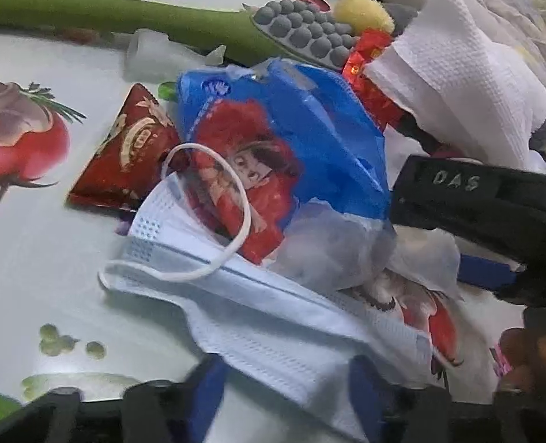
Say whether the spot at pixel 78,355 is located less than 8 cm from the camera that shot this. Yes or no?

no

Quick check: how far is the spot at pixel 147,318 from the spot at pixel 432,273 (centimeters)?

16.8 cm

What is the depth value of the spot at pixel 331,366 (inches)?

7.0 in

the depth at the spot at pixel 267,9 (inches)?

11.5 in

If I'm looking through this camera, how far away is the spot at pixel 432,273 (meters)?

0.247 m

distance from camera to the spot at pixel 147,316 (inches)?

6.5 in

